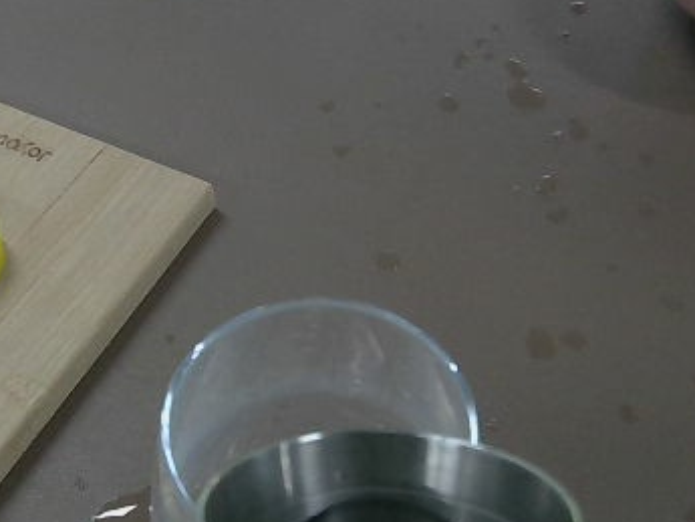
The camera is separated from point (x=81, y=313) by 416 millimetres.
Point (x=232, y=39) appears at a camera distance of 572 millimetres.
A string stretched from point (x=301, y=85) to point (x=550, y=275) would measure 186 millimetres.
